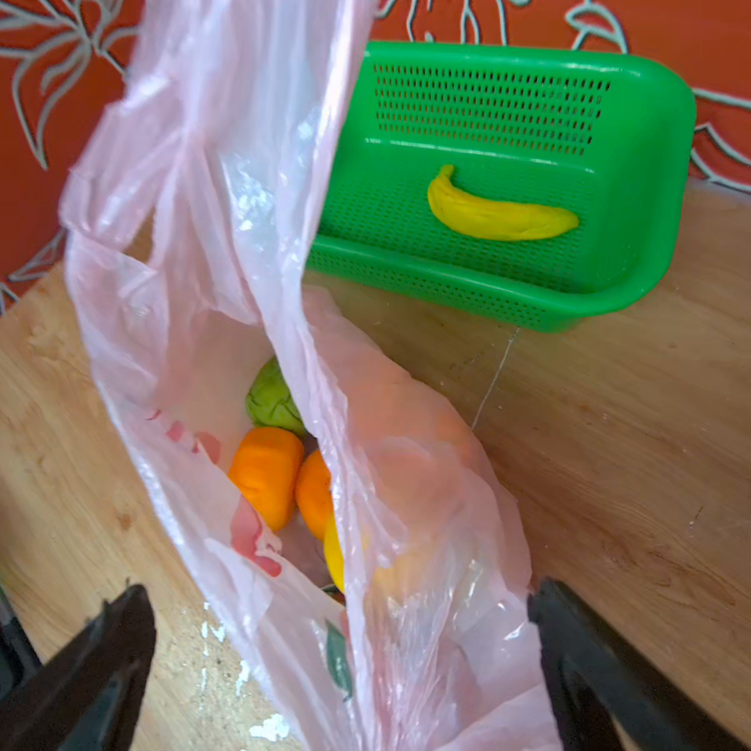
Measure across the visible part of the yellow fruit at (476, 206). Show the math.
Real size ≈ 13.4 cm
Endpoints: (428, 188), (553, 237)
Size in the image = √((553 - 428)² + (237 - 188)²) = 134 px
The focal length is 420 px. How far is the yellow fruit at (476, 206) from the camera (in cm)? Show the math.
Depth = focal length × real size / size in the image = 420 × 13.4 / 134 = 42.0 cm
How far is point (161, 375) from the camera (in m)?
0.194
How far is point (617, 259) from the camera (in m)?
0.354
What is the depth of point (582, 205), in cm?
43.4
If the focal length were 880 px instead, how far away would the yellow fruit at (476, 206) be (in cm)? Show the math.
Depth = focal length × real size / size in the image = 880 × 13.4 / 134 = 88.0 cm
